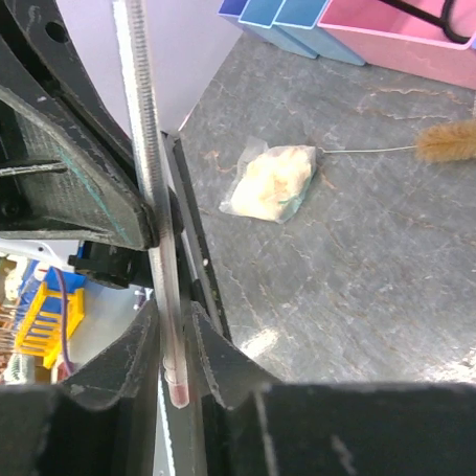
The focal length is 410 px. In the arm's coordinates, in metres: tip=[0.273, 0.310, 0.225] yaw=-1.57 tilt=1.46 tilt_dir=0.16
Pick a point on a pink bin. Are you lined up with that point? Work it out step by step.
Pink bin: at (391, 39)
Spot straight below the gripper: (456, 378)
Offset right in the picture ≈ 0.059 m, after correcting for the viewing angle (in raw pixels, the point is left of the landing spot)
Offset up in the picture ≈ 0.205 m
Picture right, in the arm's axes = (cos(yaw), sin(yaw)) = (cos(-1.57), sin(-1.57)) = (0.001, -1.000)
Picture up, in the arm's axes = (-sin(yaw), cos(yaw)) = (1.000, 0.001)
Move = offset right × picture right + offset up × picture up = 0.059 × (0.001, -1.000) + 0.205 × (1.000, 0.001) = (0.205, -0.059) m
Goal = tip + move = (0.273, 0.310) + (0.205, -0.059) = (0.478, 0.251) m
Distance to move = √(0.205² + (-0.059)²) = 0.213 m
Lined up (within 0.02 m)? 0.213 ≥ 0.02, so no
